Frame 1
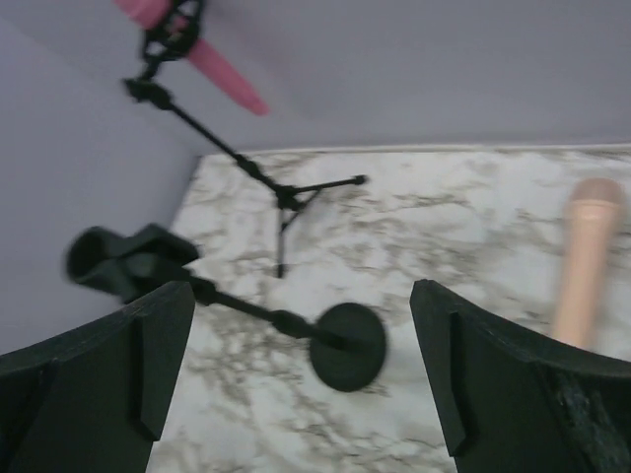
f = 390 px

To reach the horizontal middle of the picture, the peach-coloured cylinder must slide left.
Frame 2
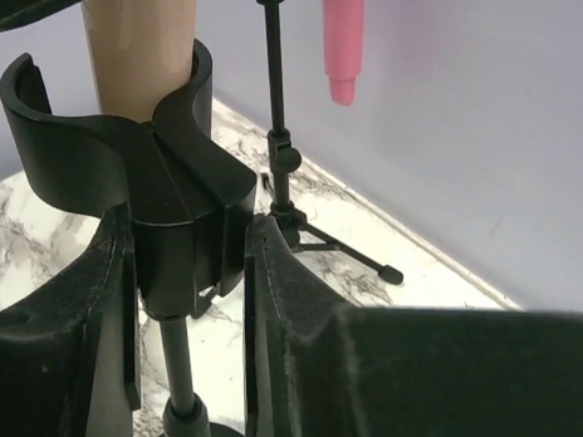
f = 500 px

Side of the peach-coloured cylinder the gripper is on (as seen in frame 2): right
